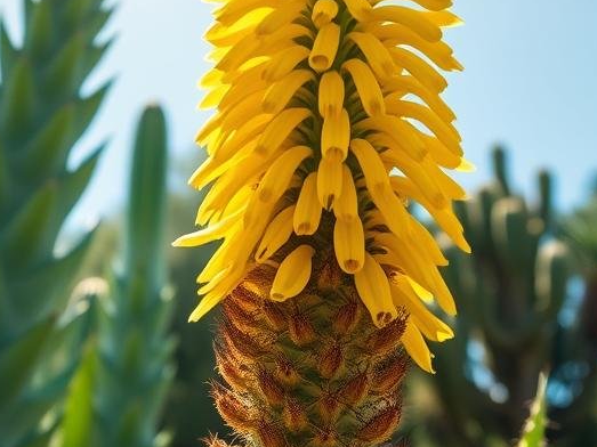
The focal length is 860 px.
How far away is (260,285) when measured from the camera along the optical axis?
1067 millimetres

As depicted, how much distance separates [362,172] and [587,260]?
17.2 m

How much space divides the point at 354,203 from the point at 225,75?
253mm

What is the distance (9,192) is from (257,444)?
4.44ft

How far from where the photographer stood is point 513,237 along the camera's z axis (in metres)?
14.5

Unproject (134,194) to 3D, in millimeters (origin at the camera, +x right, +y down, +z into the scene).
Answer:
(-642, -115, 3296)

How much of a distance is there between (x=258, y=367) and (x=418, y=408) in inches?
658

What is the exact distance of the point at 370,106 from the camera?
1.03 metres

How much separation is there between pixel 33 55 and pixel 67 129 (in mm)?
272

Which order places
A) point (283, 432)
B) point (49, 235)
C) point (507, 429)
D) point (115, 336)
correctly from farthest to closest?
point (507, 429), point (115, 336), point (49, 235), point (283, 432)

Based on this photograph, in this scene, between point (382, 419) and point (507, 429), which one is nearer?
point (382, 419)

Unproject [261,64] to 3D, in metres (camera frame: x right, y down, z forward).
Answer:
(-0.05, -0.20, 1.07)

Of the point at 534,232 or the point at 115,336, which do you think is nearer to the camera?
the point at 115,336

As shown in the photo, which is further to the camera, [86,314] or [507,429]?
[507,429]

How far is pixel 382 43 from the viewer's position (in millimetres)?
1108

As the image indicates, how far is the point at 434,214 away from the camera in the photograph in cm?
106

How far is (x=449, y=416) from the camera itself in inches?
575

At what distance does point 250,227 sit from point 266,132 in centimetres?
12

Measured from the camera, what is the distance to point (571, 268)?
1499 cm

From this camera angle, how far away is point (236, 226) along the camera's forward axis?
1.07 metres

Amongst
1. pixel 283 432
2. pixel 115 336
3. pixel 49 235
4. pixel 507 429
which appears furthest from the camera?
pixel 507 429

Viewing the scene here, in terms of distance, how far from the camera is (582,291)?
17.0 m

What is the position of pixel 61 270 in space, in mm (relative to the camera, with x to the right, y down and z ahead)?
(-616, 122, 2169)
